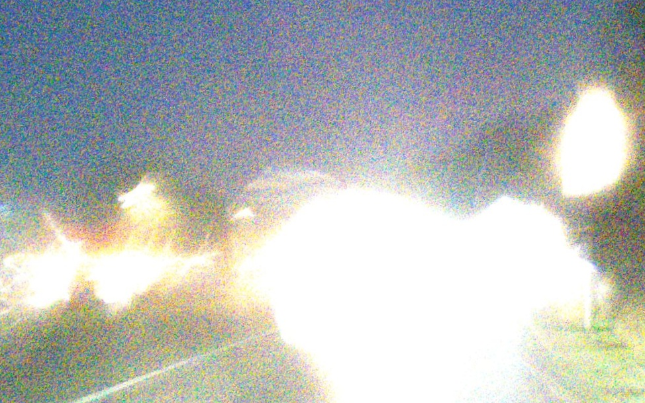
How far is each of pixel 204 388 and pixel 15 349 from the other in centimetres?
530

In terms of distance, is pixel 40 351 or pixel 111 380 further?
pixel 40 351

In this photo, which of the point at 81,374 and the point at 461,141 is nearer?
the point at 81,374

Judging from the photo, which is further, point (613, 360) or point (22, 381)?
point (613, 360)

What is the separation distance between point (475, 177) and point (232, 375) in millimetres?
29751

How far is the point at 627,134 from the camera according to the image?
67.8 feet

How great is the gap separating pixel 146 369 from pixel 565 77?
10792mm

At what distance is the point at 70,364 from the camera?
14560 mm

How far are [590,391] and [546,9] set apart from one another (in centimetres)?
1113

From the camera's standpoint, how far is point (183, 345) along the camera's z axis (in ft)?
58.8

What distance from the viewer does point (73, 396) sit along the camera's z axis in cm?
1107

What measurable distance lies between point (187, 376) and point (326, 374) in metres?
1.76

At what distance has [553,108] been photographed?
2093 centimetres

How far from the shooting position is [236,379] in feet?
42.3

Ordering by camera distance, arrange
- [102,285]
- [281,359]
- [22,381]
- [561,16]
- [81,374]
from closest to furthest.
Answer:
[22,381] < [81,374] < [281,359] < [561,16] < [102,285]

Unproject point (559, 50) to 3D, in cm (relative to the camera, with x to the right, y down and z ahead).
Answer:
(464, -282, 2084)

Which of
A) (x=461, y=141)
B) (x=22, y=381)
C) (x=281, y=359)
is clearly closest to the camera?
(x=22, y=381)

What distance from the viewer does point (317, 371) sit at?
1411 centimetres

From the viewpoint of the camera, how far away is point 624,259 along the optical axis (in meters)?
20.7

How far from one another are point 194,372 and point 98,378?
1.46 meters

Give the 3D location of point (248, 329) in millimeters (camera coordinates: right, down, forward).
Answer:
(-1487, 2465, 21535)

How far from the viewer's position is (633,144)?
67.7 feet

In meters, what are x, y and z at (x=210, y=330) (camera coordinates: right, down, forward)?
(-2.22, 2.46, 21.48)
